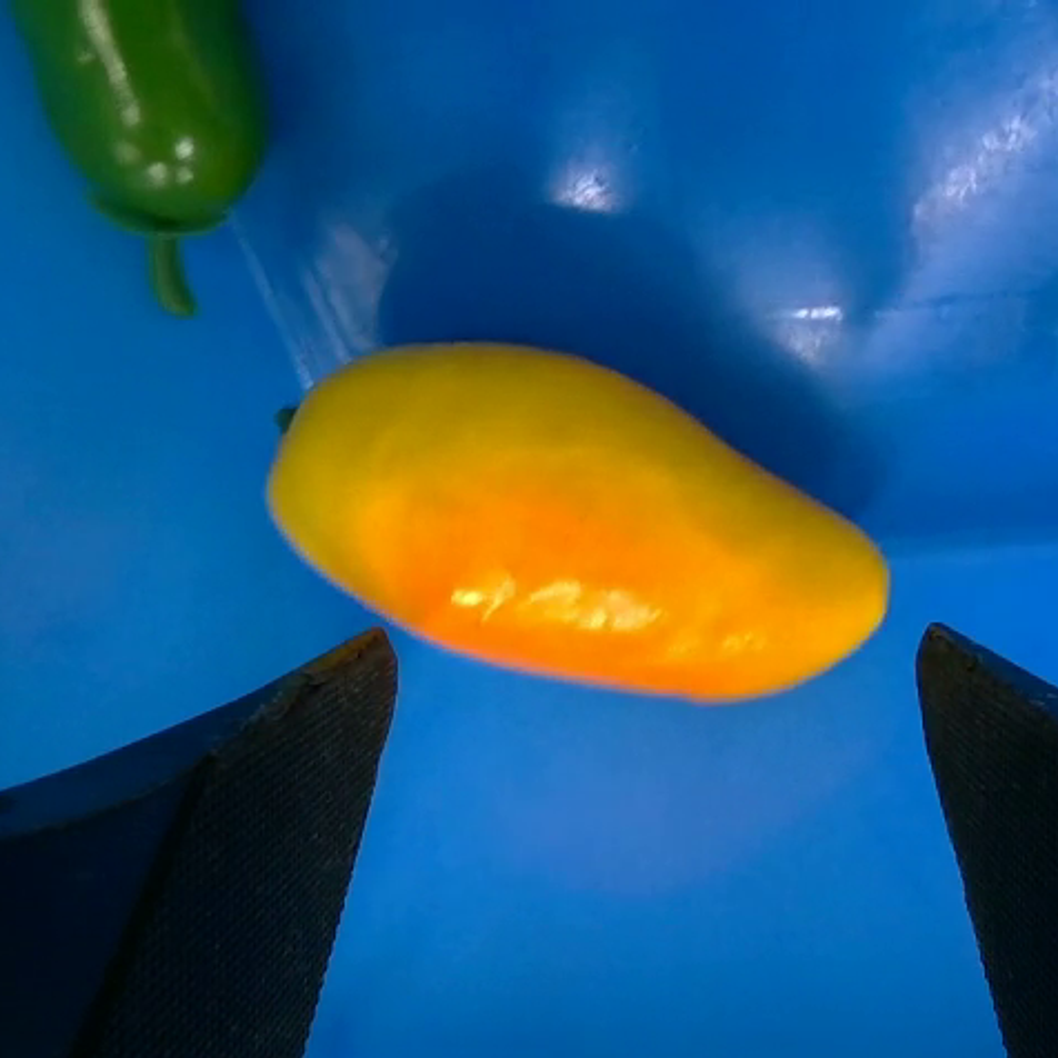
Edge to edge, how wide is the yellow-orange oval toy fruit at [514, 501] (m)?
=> Approximately 0.054 m.
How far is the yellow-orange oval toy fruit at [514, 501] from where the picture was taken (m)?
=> 0.136 m, roughly.
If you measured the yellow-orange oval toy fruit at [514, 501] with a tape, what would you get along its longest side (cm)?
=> Best guess, 11.4 cm.
